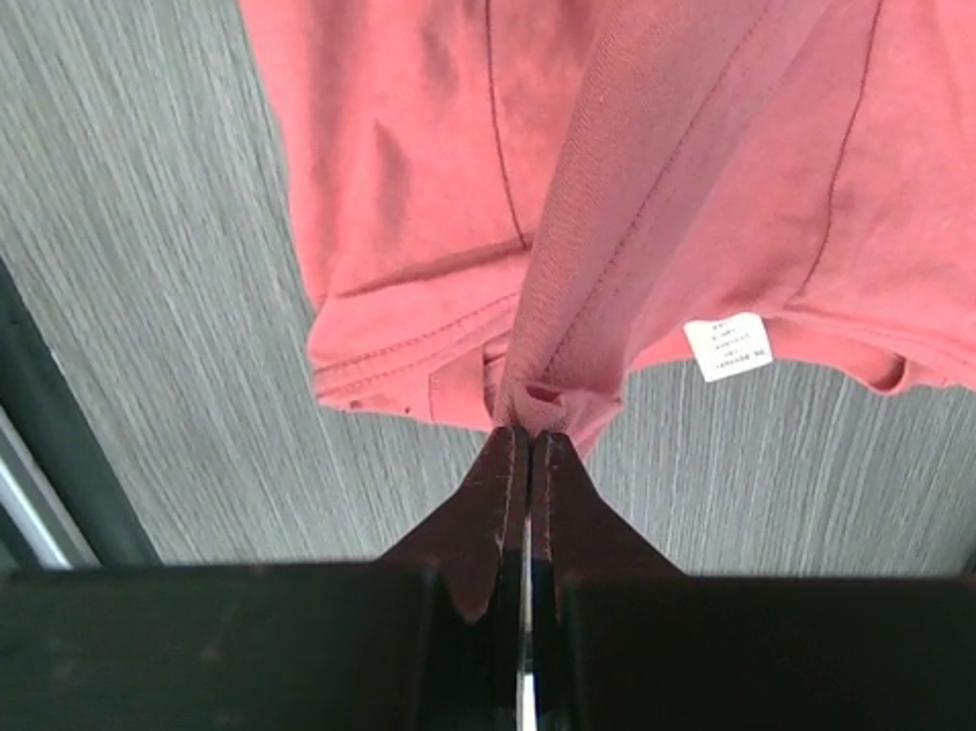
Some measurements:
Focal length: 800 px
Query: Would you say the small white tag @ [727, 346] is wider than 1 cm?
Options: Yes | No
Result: Yes
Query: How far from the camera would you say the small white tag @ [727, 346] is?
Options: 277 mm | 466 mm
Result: 277 mm
